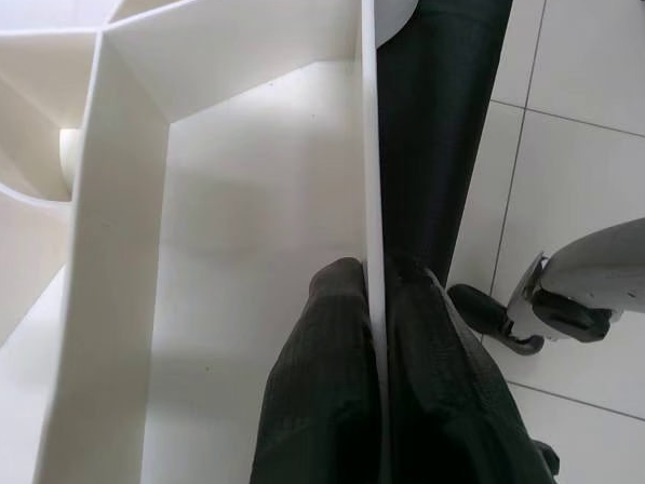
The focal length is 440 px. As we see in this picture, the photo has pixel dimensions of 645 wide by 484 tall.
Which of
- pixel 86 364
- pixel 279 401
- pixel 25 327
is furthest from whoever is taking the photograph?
pixel 25 327

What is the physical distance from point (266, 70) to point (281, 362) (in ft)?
0.38

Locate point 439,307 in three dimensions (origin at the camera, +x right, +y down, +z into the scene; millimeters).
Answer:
(18, 10, 70)

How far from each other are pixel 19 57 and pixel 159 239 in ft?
0.24

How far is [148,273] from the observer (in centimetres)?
13.8

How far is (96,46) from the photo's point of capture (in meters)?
0.13

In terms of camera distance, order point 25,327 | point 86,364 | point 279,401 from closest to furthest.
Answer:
point 279,401, point 86,364, point 25,327

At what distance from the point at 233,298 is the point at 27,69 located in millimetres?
105

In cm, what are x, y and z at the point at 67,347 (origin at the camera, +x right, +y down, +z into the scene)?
(-5.8, 2.4, 10.0)

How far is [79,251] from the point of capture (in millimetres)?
110

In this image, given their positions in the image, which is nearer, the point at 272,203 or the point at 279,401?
the point at 279,401

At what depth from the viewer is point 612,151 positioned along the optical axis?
85.1 centimetres

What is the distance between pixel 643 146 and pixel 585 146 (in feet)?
0.38

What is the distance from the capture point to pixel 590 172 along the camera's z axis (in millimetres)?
842

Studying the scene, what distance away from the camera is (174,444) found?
0.12 metres

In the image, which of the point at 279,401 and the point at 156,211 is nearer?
the point at 279,401

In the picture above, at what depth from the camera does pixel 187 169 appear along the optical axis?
15.2 cm

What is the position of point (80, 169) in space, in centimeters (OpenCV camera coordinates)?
(-6.4, -1.9, 11.7)

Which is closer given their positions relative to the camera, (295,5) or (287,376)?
(287,376)

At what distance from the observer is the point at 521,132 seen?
863 millimetres

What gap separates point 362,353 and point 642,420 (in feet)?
2.90

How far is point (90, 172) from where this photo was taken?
0.12 m

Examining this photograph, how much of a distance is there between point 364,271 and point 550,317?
0.53 metres
